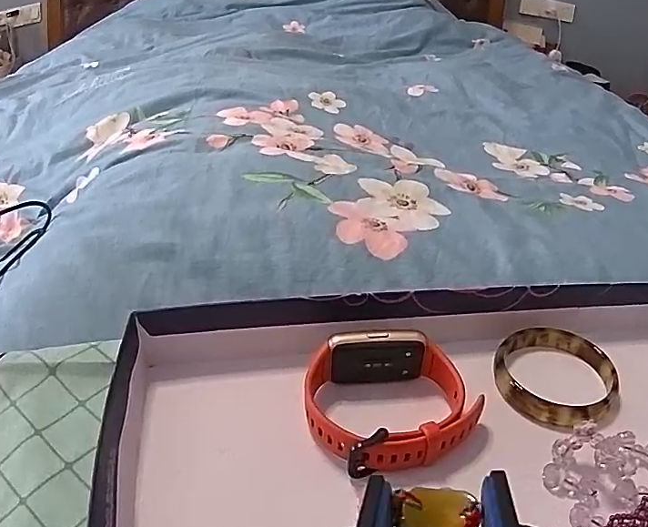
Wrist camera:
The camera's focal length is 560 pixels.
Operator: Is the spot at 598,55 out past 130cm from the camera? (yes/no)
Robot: yes
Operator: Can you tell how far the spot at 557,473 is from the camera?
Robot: 19cm
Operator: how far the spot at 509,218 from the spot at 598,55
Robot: 212cm
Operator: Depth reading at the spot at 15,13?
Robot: 193cm
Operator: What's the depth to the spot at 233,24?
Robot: 149cm
